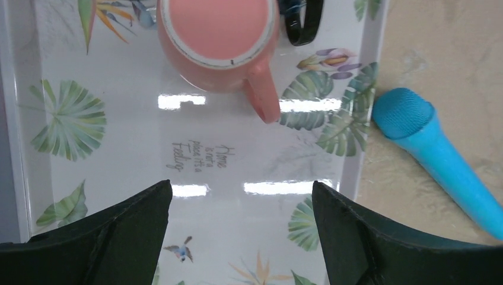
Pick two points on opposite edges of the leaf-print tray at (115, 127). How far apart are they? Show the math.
Real span: about 32.3 cm
Opposite edges: (10, 142), (365, 142)
Apparent span = 365 - 10 = 355 px
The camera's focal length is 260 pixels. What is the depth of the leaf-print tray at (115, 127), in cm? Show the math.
Distance from the camera = focal length * real span / apparent span = 260 * 32.3 / 355 = 23.7 cm
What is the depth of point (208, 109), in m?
0.234
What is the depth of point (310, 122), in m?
0.251
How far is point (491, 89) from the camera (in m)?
0.275
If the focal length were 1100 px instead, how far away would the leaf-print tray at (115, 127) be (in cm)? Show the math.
Distance from the camera = focal length * real span / apparent span = 1100 * 32.3 / 355 = 100.1 cm
